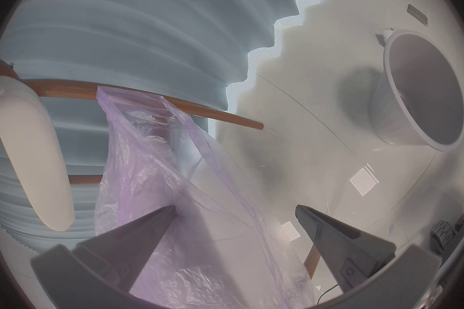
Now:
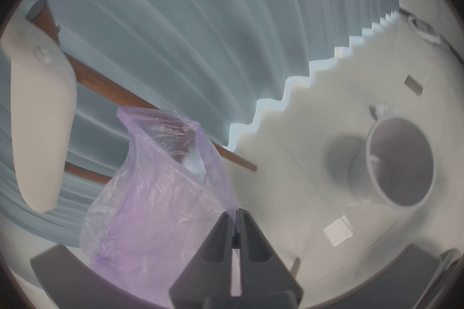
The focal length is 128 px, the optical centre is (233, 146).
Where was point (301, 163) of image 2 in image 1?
[312, 109]
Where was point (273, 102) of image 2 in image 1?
[266, 50]
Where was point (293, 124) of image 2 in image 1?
[294, 68]
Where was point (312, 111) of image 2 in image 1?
[312, 49]
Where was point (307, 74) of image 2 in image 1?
[296, 13]
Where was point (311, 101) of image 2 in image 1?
[308, 39]
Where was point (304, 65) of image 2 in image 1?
[291, 5]
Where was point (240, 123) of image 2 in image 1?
[234, 82]
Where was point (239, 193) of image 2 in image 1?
[251, 156]
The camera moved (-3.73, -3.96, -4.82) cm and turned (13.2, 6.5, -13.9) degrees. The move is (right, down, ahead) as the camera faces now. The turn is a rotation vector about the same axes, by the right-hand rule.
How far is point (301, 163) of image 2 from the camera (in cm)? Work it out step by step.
Match in image 1: (312, 109)
Lens distortion: too large to triangulate
Depth ≈ 48.2 cm
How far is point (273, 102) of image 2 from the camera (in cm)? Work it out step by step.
Match in image 1: (266, 50)
Lens distortion: too large to triangulate
Depth ≈ 66.5 cm
